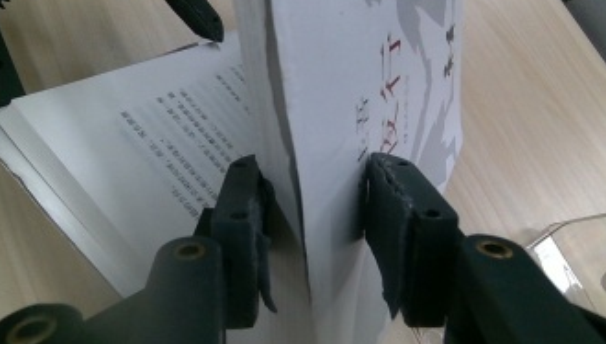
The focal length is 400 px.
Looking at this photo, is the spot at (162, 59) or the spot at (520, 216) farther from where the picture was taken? The spot at (520, 216).
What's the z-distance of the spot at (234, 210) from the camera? ~7.7 cm.
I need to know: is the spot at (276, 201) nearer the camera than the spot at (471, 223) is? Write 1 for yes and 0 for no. 1
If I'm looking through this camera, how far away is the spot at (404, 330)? ~25.2 cm.
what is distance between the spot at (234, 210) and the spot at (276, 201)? ~1.6 cm.
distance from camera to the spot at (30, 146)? ~13.6 cm.
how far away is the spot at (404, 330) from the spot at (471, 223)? ~9.4 cm.
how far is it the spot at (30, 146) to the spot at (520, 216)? ~31.8 cm.
